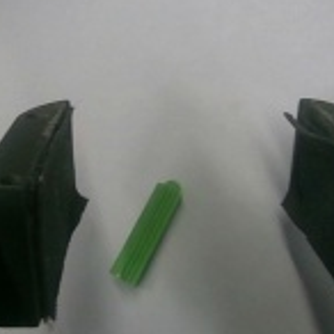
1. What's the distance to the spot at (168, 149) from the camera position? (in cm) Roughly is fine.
The spot at (168, 149) has a depth from the camera of 12cm.
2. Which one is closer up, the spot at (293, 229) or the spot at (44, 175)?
Weighing the spot at (293, 229) against the spot at (44, 175) for camera distance, the nearer is the spot at (44, 175).
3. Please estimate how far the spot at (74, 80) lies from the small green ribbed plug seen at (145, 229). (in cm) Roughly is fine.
Going straight from the spot at (74, 80) to the small green ribbed plug seen at (145, 229) covers 5cm.
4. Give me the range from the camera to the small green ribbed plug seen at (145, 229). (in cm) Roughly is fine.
From the lens, the small green ribbed plug seen at (145, 229) is about 11cm away.
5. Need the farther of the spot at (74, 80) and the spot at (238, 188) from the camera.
When the spot at (74, 80) and the spot at (238, 188) are compared by camera distance, the farther is the spot at (74, 80).
